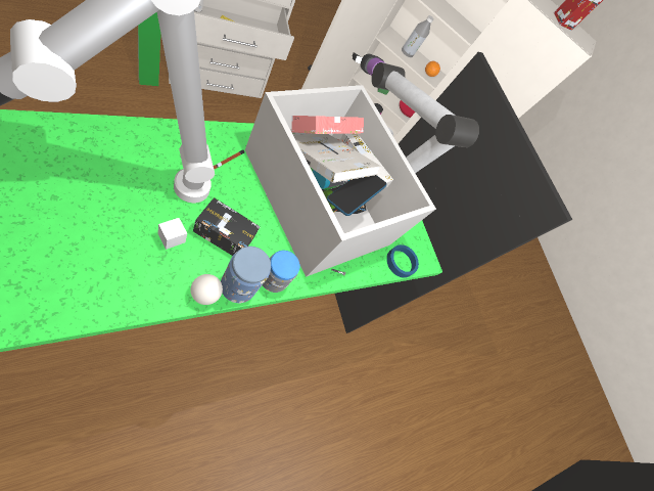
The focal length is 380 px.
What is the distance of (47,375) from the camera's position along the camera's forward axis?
4.665 ft

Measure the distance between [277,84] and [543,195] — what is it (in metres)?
2.009

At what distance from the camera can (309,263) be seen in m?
0.951

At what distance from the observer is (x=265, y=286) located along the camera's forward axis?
915mm

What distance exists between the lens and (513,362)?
7.706 feet

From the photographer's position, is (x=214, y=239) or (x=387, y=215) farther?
(x=387, y=215)

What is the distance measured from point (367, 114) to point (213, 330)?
118.1 cm

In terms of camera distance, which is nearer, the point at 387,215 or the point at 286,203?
the point at 286,203

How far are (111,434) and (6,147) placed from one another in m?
1.097

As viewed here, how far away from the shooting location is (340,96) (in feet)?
3.373

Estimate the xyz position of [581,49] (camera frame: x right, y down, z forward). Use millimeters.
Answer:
(977, -750, 1469)

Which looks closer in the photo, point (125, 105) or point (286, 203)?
point (286, 203)

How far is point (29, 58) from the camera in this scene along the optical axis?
1.492 feet

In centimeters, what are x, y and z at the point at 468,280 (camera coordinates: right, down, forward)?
(91.8, 22.9, 248.5)

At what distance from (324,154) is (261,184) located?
223 millimetres

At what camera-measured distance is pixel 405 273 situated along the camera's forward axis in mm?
1090

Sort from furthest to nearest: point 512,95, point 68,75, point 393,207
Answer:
point 512,95
point 393,207
point 68,75

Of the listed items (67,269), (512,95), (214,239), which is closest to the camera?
(67,269)

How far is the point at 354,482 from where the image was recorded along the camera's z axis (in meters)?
1.695

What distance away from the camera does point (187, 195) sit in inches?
35.99

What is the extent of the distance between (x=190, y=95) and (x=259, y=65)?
5.634 feet

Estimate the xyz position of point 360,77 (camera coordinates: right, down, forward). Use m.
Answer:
(0.181, -0.914, 2.084)

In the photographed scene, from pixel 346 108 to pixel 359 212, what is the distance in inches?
11.69
